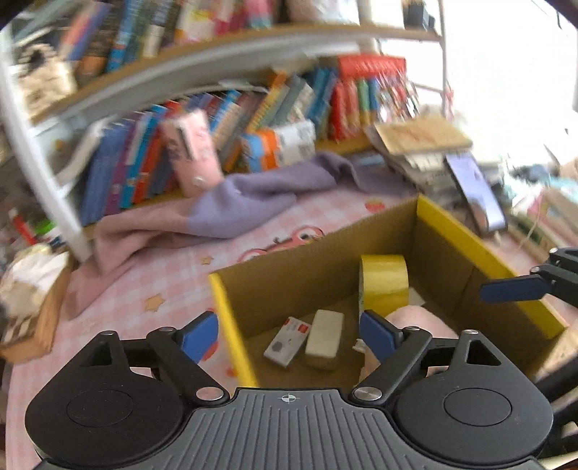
(1) Roughly how far is the pink plush toy at pixel x=415, y=318 from the small white card pack at pixel x=287, y=342 in the actual scene? Use a full sentence.
Solution: The distance of the pink plush toy at pixel x=415, y=318 from the small white card pack at pixel x=287, y=342 is about 14.4 centimetres.
(2) Find the distance between the spot at x=477, y=255 and the camera. Use a full sentence.
Solution: Measured from the camera, the spot at x=477, y=255 is 21.2 centimetres away.
(3) Between the spot at x=117, y=290 and the pale eraser block at pixel x=324, y=334, what's closest to the camera? Use a full sentence.
Solution: Of the spot at x=117, y=290 and the pale eraser block at pixel x=324, y=334, the one in front from the camera's view is the pale eraser block at pixel x=324, y=334.
(4) Find the distance between the small white card pack at pixel x=287, y=342 and the camera. Use a full sentence.
Solution: The small white card pack at pixel x=287, y=342 sits 27.7 centimetres from the camera.
(5) depth of the yellow tape roll at pixel x=385, y=284 relative to the pink plush toy at pixel x=415, y=318, how much more
Use a full sentence.
Solution: The depth of the yellow tape roll at pixel x=385, y=284 exceeds that of the pink plush toy at pixel x=415, y=318 by 5.1 centimetres.
(6) What's the 3D distance the pale eraser block at pixel x=324, y=334 to the yellow tape roll at pixel x=385, y=284? Use a full sentence.
Solution: Measured in 3D, the distance from the pale eraser block at pixel x=324, y=334 to the yellow tape roll at pixel x=385, y=284 is 7.6 centimetres.
